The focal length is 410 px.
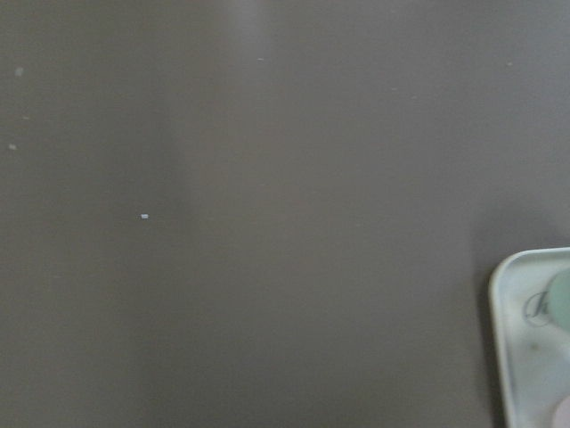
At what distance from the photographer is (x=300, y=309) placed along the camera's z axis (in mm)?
323

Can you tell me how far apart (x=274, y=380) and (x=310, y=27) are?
0.28m

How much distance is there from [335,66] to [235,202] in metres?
0.14

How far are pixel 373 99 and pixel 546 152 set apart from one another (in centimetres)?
14.8

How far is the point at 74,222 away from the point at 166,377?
139 mm

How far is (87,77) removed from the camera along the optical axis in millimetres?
324

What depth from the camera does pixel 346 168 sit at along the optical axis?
0.33 m

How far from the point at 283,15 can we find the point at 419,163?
161 mm

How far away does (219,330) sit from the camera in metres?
0.32

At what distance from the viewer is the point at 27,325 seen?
315 mm

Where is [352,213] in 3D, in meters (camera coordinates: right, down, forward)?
(0.053, -0.002, 0.328)

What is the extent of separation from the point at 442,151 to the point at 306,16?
0.504 ft

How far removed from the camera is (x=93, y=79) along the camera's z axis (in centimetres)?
32.4

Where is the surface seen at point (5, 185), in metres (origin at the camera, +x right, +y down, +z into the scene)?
(-0.215, -0.024, 0.318)

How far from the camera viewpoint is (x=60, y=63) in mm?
323

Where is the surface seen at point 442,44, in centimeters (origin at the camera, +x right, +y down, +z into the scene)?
(12.8, -14.0, 33.7)

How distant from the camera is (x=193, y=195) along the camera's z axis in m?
0.32

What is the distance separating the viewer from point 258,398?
0.32 meters
